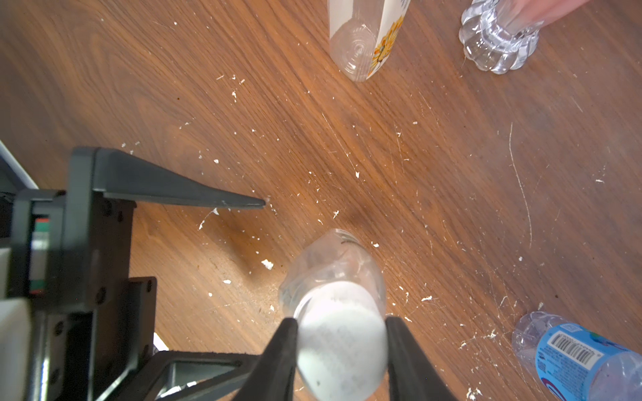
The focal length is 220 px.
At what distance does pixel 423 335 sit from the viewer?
0.268 m

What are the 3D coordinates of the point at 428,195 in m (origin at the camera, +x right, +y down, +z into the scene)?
(0.118, -0.007, 0.275)

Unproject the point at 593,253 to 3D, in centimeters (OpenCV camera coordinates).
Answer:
(33.4, 6.1, 28.6)

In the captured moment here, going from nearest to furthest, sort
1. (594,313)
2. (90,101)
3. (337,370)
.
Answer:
(337,370)
(90,101)
(594,313)

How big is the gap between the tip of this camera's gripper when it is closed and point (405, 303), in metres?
0.203

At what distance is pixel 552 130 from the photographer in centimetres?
29.0

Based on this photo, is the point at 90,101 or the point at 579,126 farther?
the point at 579,126

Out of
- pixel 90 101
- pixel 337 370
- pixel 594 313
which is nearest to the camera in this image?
pixel 337 370

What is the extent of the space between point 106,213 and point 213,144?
163mm

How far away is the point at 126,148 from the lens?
0.830ft

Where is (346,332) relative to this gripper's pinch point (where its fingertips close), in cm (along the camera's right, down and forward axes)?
(0.5, -0.3, -0.8)

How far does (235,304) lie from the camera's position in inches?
10.09

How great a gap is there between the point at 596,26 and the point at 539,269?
0.316 metres

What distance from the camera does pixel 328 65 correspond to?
271 millimetres

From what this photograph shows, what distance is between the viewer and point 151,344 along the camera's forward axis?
0.153m

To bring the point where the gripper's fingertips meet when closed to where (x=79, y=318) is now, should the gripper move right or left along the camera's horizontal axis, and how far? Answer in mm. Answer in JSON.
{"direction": "left", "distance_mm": 124}

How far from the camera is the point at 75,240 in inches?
3.92

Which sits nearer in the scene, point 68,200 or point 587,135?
point 68,200

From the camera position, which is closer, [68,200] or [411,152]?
[68,200]

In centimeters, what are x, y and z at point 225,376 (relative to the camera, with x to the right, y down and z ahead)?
(-6.5, 9.9, 13.6)

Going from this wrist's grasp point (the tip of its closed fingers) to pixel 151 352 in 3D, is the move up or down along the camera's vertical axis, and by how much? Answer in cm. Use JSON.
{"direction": "down", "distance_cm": 4.4}

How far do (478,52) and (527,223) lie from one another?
20.4cm

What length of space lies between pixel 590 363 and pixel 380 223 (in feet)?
0.688

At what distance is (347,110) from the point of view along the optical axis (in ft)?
0.891

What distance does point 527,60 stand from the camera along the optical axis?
291 mm

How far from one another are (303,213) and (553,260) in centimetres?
31.7

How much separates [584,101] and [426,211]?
25.7cm
